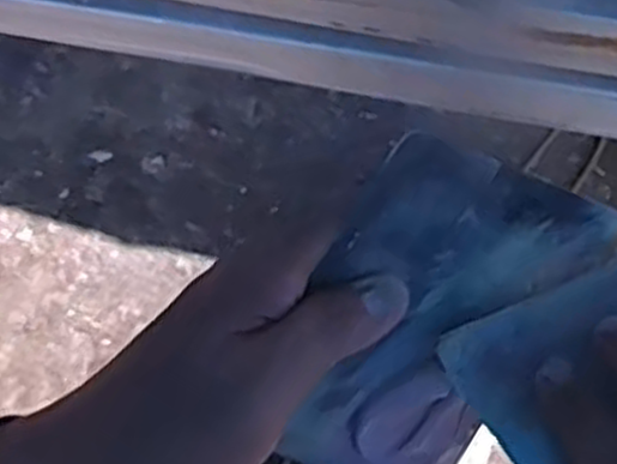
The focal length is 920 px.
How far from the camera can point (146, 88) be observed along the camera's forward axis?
1.683m

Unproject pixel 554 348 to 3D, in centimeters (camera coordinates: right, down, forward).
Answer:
(8.4, 3.9, 31.7)

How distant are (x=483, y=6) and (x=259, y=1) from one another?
201 millimetres

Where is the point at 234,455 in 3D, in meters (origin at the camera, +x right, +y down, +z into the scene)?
(-0.023, 0.068, 0.295)

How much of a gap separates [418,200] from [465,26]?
52.5cm

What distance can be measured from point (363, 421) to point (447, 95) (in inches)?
24.92

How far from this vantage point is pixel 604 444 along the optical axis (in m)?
0.290

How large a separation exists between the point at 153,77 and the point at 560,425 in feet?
4.862

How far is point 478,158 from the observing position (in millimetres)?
304

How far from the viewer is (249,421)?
0.293 m

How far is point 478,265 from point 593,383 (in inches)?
2.16

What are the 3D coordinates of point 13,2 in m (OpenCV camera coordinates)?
(-0.310, -0.242, 0.959)

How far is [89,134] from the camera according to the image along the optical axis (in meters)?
1.636

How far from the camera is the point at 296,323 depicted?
11.81 inches

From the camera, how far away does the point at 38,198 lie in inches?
63.00

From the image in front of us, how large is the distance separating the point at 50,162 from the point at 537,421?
4.629ft

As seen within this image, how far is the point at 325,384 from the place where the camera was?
1.099 feet

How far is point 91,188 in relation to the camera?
1.624 meters
